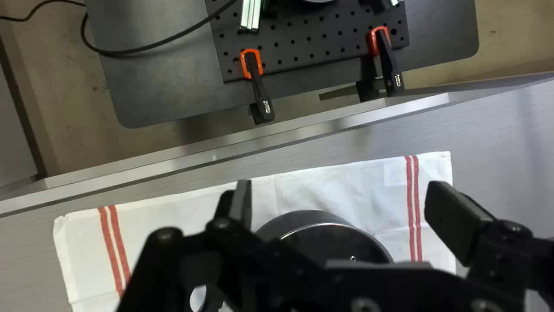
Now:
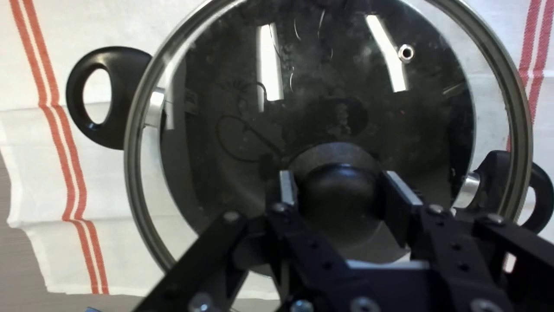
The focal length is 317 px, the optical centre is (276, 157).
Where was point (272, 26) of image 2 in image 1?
hidden
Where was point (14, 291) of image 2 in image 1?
out of view
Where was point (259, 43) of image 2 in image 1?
hidden
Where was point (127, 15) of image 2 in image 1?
[186, 222]
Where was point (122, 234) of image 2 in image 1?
out of view
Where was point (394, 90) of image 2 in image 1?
hidden
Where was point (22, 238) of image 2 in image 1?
out of view
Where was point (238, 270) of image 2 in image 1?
on the gripper
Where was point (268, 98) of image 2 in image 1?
hidden
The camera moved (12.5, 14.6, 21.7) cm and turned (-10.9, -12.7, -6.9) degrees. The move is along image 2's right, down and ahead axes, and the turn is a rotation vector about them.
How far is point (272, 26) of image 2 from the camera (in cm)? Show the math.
Same point in image 1: hidden, so can't triangulate
Depth by eye ≈ 19.3 cm
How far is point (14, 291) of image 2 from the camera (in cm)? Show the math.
Same point in image 1: out of view, so can't triangulate
Depth by eye ≈ 46.8 cm
